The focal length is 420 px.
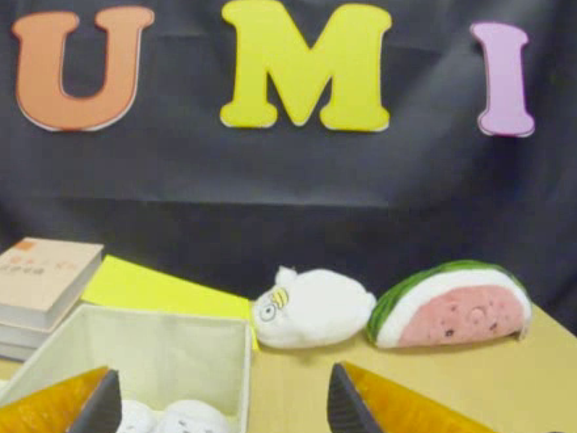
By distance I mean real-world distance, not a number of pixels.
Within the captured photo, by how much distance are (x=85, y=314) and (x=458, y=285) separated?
0.522 meters

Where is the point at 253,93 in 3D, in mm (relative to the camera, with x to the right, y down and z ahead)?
(-66, -283, 819)

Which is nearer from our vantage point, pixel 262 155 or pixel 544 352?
pixel 544 352

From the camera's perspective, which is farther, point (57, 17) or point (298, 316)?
point (57, 17)

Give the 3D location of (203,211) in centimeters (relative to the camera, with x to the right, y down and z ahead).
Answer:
(-17.3, -1.0, 86.0)

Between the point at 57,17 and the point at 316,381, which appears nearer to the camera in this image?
the point at 316,381

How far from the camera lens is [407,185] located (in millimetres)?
896

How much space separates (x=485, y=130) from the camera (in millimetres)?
875

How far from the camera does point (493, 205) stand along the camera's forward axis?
926 millimetres

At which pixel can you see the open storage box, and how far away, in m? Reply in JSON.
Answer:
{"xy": [168, 361], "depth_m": 0.416}

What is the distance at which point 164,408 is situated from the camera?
43.0 cm

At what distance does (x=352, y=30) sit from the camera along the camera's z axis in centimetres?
80.8

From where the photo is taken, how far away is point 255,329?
0.625 meters

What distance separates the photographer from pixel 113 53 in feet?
2.497

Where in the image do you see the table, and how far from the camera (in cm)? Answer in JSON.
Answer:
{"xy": [563, 387], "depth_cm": 48.7}

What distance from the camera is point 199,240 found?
872mm

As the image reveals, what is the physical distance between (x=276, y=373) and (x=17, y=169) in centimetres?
70.7

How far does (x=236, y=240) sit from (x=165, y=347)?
481mm

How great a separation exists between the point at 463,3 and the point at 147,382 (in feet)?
3.448
